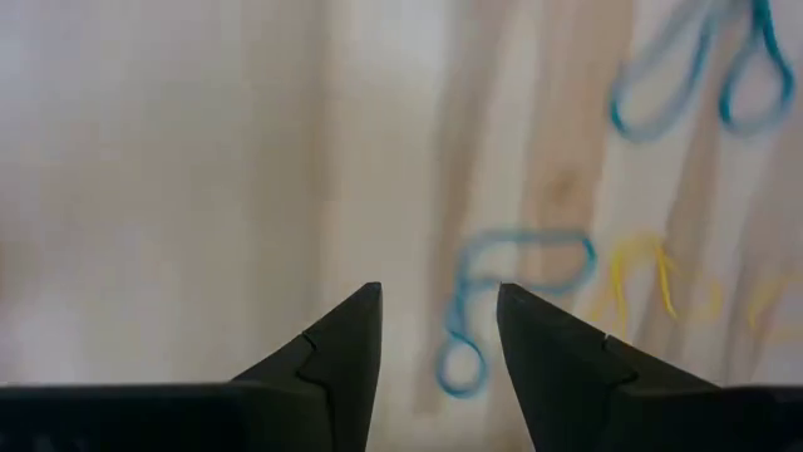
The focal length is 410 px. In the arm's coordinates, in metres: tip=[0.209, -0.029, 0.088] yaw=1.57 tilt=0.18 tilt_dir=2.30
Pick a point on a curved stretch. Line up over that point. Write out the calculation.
Curved stretch: pixel (648, 131)
Going straight down, the gripper lands at: (400, 225)
Offset right in the image ≈ 0.127 m
Offset up in the image ≈ 0.046 m
Image right, in the arm's axes = (cos(yaw), sin(yaw)) = (cos(1.57), sin(1.57)) = (0.001, 1.000)
Image up, in the arm's axes = (-sin(yaw), cos(yaw)) = (-1.000, 0.001)
Move = offset right * image right + offset up * image up = 0.127 * (0.001, 1.000) + 0.046 * (-1.000, 0.001) = (-0.046, 0.127) m
Goal = tip + move = (0.209, -0.029) + (-0.046, 0.127) = (0.163, 0.098) m
Length of the move = sqrt((-0.046)^2 + 0.127^2) = 0.135 m
Lined up before moving (within 0.02 m)? 0.135 >= 0.02, so no
